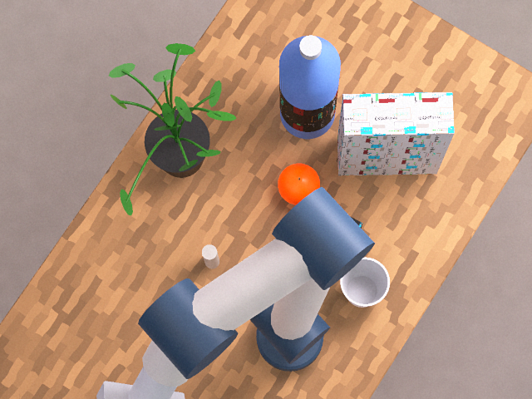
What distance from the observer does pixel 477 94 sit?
7.004 ft

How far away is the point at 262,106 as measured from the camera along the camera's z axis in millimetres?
2136

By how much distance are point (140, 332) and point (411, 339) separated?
1.03m

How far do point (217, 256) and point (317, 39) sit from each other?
38.7 centimetres

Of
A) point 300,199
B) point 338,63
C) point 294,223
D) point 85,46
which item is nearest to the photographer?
point 294,223

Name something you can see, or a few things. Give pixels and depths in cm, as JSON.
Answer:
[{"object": "cylinder", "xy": [210, 256], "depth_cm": 200.3}, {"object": "box", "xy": [394, 133], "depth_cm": 188.3}]

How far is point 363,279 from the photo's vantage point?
6.773 ft

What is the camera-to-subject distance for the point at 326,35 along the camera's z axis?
216.2 cm

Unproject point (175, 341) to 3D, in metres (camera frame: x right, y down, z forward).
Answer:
(-0.100, 0.157, 1.481)

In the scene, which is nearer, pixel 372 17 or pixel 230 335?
pixel 230 335

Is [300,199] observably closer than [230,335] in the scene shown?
No

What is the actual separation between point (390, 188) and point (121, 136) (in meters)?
1.10

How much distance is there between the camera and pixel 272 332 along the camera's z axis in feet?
6.13

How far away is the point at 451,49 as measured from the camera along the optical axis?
2.15 m

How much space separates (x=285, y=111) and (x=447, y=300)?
1057mm

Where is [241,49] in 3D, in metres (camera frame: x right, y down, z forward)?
(-0.040, -0.242, 2.159)

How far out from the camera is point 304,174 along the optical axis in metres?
2.05

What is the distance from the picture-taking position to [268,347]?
2.01m
